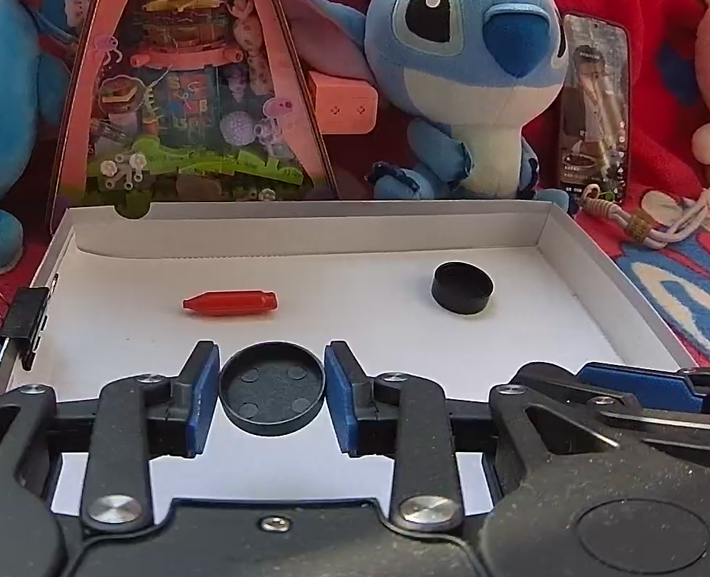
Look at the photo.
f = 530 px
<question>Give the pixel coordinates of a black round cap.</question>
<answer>(461, 287)</answer>
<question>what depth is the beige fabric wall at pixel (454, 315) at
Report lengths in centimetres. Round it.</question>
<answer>I don't see any beige fabric wall in this image.</answer>
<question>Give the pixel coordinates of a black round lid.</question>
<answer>(271, 389)</answer>
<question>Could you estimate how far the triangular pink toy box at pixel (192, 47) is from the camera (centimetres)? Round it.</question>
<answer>26 centimeters.</answer>
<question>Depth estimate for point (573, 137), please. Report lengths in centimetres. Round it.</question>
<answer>42 centimeters.</answer>
